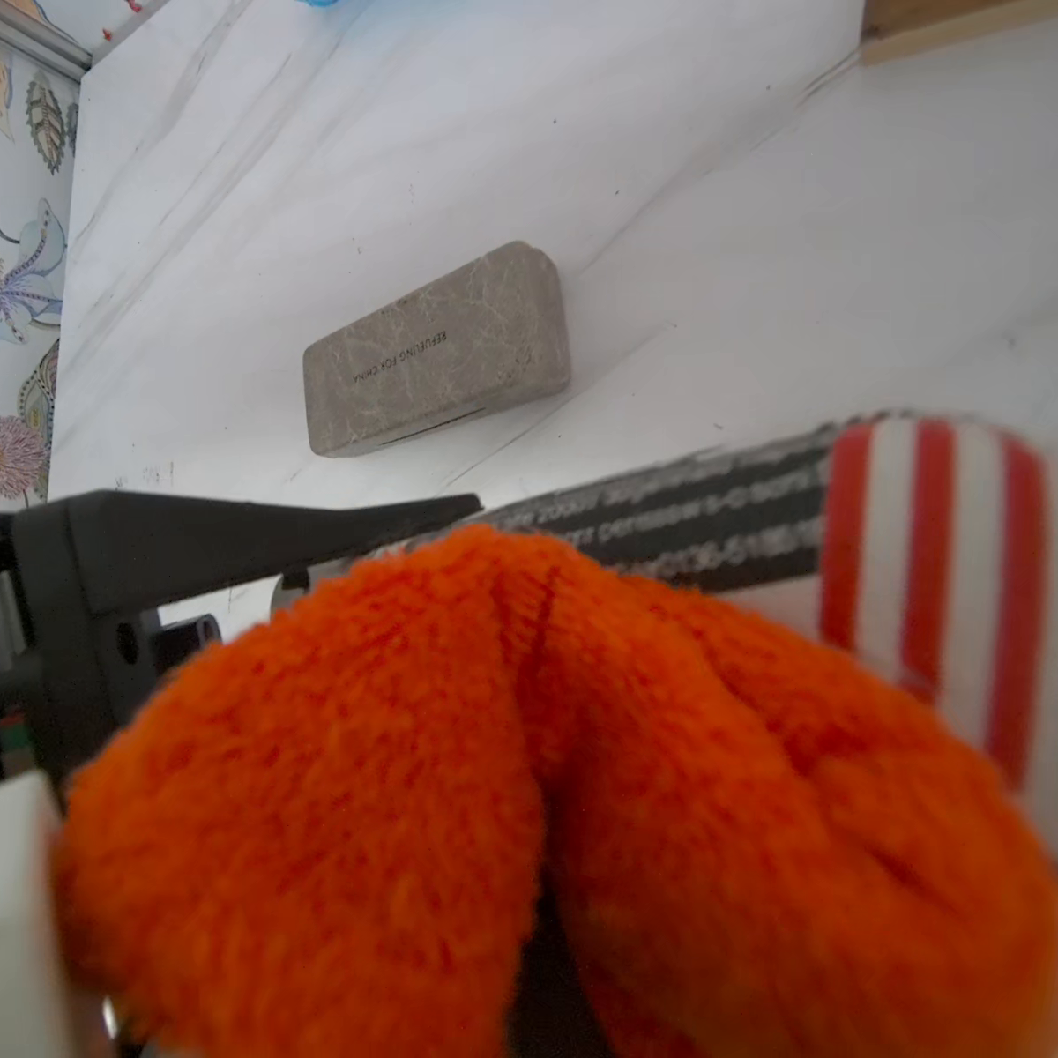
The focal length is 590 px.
Q: is the beige hard case over 50 mm wide
Return a boolean.
A: true
Q: Tell me the distance from the camera to the beige hard case.
A: 300 mm
